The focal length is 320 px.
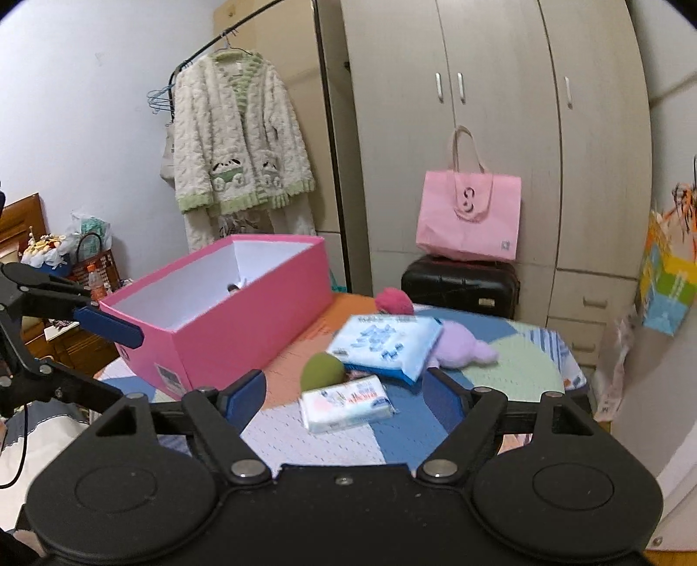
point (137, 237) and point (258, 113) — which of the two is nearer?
point (258, 113)

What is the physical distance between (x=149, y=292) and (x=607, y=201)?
3.969ft

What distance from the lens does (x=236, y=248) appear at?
575mm

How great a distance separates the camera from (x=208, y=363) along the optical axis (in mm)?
306

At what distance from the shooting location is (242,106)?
3.326 ft

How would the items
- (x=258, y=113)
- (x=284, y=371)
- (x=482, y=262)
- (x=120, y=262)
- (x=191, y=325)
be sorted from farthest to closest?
(x=120, y=262), (x=258, y=113), (x=482, y=262), (x=284, y=371), (x=191, y=325)

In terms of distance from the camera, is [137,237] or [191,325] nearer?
[191,325]

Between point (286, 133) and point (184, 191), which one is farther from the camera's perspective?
point (286, 133)

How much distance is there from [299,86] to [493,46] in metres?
0.810

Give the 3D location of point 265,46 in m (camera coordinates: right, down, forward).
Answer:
(-0.356, -1.169, 1.122)

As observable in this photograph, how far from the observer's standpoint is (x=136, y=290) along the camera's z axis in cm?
40.5

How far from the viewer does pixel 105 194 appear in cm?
116.4

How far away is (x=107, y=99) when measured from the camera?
100.1cm

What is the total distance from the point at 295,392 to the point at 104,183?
4.871 feet

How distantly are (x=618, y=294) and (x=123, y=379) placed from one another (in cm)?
135.4

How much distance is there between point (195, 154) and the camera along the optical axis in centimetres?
92.2

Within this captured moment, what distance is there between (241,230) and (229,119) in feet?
2.337

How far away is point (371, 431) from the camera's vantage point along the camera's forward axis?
0.929 ft

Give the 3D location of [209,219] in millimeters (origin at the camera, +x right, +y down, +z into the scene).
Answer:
(-487, -297, 1091)

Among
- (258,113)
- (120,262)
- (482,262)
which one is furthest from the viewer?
(120,262)

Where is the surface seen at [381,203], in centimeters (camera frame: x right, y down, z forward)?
(13.7, -35.4, 113.4)

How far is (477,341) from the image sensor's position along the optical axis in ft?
1.098

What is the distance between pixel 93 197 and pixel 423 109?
1441mm
